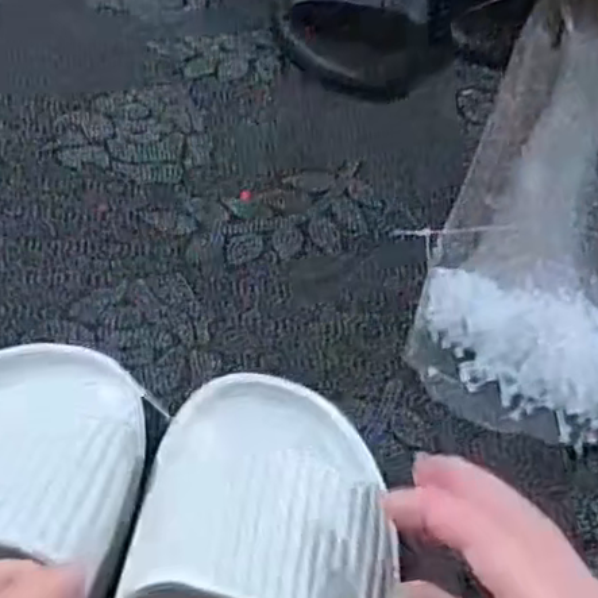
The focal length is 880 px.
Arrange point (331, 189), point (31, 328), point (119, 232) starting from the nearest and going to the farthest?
1. point (31, 328)
2. point (119, 232)
3. point (331, 189)

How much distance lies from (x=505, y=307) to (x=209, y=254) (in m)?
0.166

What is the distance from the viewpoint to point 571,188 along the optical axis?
0.572m

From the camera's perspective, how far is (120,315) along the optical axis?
1.522 ft

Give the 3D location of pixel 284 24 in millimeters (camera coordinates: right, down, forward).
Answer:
(-11, -200, 633)

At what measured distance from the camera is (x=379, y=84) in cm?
61.0

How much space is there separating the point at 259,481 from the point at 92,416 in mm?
77

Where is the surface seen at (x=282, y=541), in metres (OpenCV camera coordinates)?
(-0.006, 0.091, 0.337)

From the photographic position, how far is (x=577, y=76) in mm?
641

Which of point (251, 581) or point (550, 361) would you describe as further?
point (550, 361)

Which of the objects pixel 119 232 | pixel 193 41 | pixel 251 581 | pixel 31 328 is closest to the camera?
pixel 251 581

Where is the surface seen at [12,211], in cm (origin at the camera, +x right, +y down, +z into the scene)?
(-16.4, -5.0, 49.6)

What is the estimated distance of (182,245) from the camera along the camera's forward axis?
50.3 centimetres

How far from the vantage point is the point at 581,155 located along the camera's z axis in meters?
0.596

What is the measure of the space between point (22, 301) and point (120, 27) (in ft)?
0.842

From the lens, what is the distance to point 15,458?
350 mm

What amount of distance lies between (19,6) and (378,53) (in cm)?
26.0

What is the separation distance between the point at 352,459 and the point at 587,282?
0.199 m

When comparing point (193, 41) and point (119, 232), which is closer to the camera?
point (119, 232)

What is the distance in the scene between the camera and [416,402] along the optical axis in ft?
1.514

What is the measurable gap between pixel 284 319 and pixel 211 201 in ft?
0.312

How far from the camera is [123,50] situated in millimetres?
604

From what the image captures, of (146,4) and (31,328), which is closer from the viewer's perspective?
(31,328)
